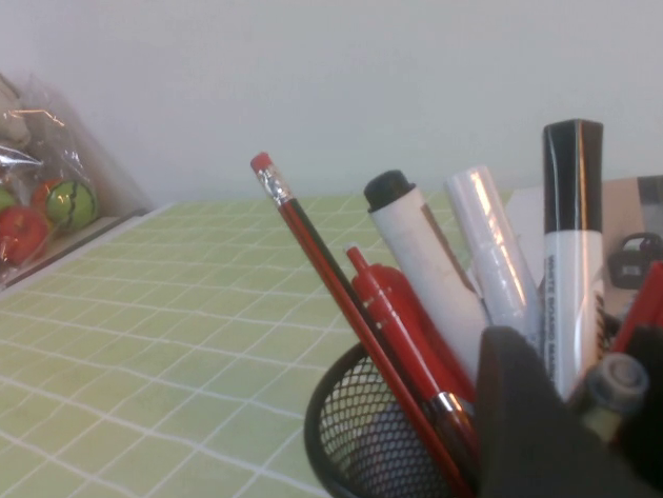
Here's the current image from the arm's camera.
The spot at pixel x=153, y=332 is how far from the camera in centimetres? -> The estimated depth of the spot at pixel x=153, y=332 from the camera is 50.5 cm.
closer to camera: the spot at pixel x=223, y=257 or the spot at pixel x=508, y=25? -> When the spot at pixel x=223, y=257 and the spot at pixel x=508, y=25 are compared by distance to the camera, the closer is the spot at pixel x=508, y=25.
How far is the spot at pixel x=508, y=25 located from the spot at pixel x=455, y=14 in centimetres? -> The spot at pixel x=455, y=14 lies at a distance from the spot at pixel x=508, y=25 of about 4.7 cm.
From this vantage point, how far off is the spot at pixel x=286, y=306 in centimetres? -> The depth of the spot at pixel x=286, y=306 is 47.8 cm.
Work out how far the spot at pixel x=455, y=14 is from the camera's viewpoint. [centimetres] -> The distance between the camera and the spot at pixel x=455, y=14 comes out to 53.9 cm.
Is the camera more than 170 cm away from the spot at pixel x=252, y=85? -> No
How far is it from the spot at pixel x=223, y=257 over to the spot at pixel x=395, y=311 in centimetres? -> Measured point to point, the spot at pixel x=223, y=257 and the spot at pixel x=395, y=311 are 44.9 cm apart.
